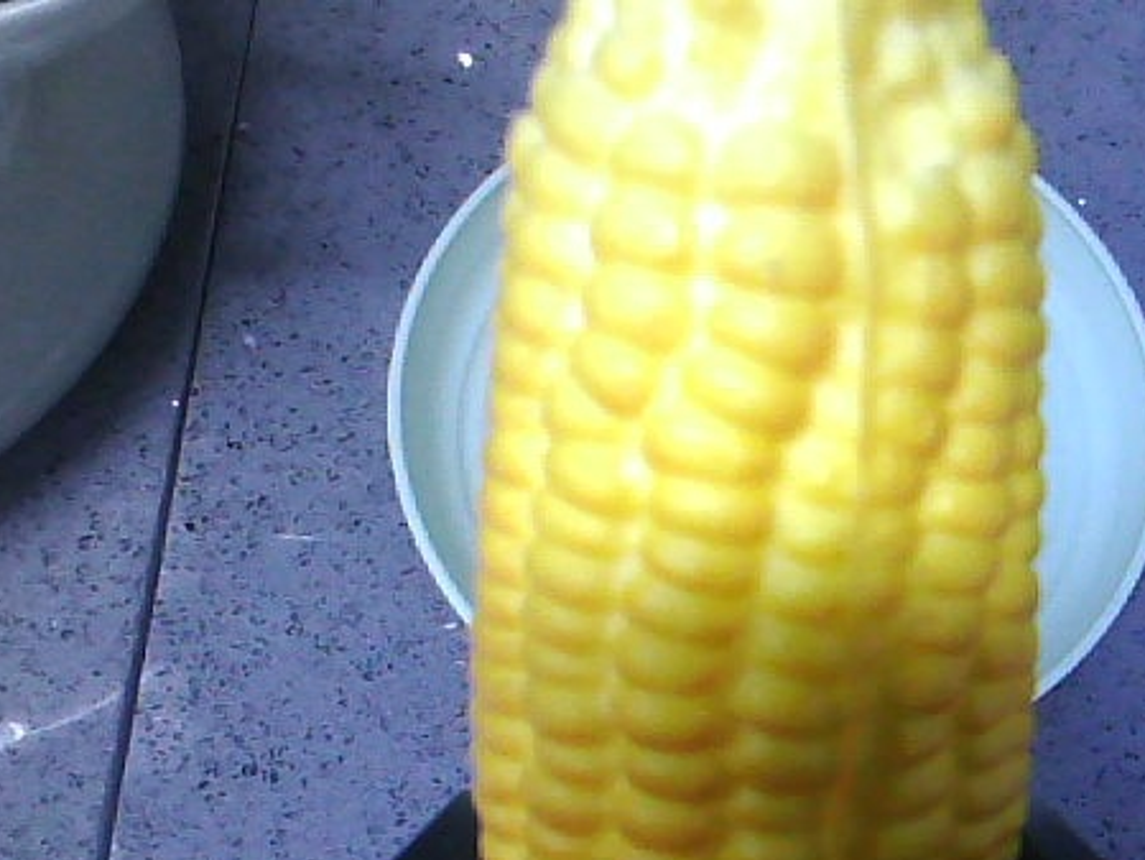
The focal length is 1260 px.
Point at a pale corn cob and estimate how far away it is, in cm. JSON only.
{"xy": [758, 644], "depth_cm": 8.4}
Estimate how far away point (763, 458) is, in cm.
8.1
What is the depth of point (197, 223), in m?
0.35
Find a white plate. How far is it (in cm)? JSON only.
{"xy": [1102, 376], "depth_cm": 34.0}
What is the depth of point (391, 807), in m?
0.30
